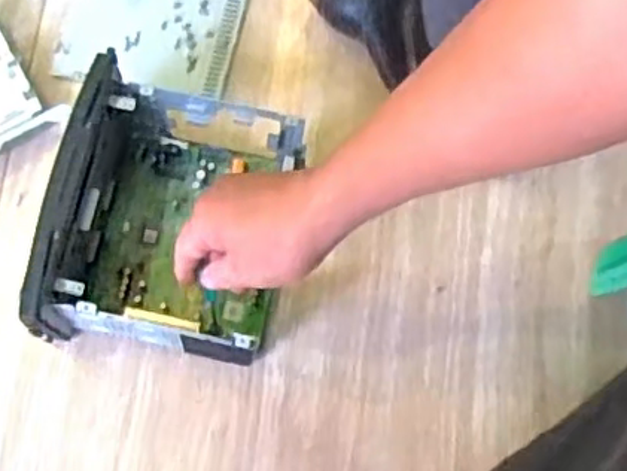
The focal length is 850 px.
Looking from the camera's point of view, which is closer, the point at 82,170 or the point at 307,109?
the point at 82,170

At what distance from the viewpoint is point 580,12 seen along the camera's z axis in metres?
0.350

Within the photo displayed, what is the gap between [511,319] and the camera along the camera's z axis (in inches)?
28.09

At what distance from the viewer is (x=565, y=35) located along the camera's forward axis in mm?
359

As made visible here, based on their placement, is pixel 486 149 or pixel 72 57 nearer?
pixel 486 149

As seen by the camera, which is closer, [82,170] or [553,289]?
[82,170]

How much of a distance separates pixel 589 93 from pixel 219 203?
231 millimetres

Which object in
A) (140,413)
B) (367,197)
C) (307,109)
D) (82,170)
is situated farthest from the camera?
(307,109)

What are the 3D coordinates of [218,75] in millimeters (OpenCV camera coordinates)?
(-85, -143, 757)

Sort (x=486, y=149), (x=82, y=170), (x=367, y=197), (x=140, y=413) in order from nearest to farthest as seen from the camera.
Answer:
(x=486, y=149), (x=367, y=197), (x=82, y=170), (x=140, y=413)

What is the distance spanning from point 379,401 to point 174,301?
7.37 inches

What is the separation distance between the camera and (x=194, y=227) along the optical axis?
1.726 feet

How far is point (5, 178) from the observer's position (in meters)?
0.732

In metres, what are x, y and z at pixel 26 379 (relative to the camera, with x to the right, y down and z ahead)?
(-0.238, 0.119, 0.694)

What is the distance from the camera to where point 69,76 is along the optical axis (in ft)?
2.475

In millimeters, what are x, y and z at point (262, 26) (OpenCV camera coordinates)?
(-46, -191, 777)

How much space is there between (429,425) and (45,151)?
0.406 m

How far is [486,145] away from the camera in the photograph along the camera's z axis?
16.27 inches

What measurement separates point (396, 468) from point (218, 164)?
29.2cm

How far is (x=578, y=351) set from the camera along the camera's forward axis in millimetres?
717

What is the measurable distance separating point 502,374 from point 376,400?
0.362ft

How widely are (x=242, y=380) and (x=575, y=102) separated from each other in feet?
1.311

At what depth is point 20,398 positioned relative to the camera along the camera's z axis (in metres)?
0.694
